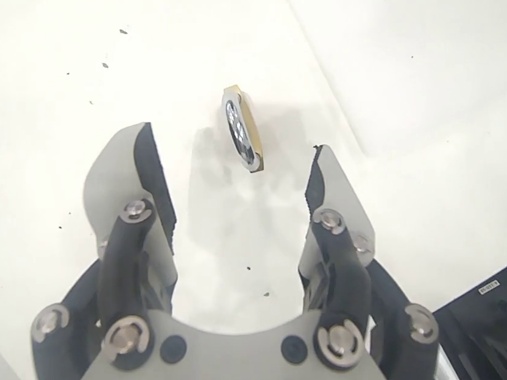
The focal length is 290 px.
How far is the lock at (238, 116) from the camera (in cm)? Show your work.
Actual size ≈ 4.6 cm
Opposite edges: (230, 86), (255, 171)
Apparent size = √((255 − 230)² + (171 − 86)²) = 89 px
Distance from the camera = focal length × actual size / apparent size = 290 × 4.6 / 89 = 15.0 cm
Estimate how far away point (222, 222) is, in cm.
18.6
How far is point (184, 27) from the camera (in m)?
0.174
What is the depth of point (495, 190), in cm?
16.8
